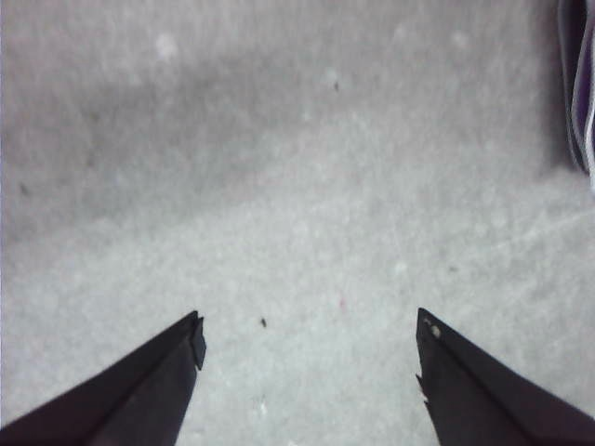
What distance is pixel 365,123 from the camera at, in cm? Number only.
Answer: 22.2
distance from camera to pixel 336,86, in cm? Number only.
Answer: 21.4
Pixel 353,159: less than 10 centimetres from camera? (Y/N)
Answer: N.
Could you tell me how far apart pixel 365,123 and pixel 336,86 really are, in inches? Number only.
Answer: 1.0
